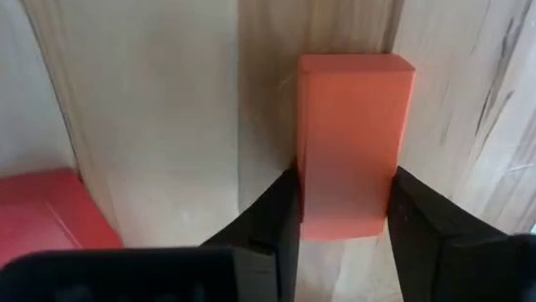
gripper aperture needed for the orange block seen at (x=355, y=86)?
Around 3 centimetres
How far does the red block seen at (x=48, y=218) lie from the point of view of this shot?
Around 10 centimetres
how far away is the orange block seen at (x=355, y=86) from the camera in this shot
Around 8 centimetres
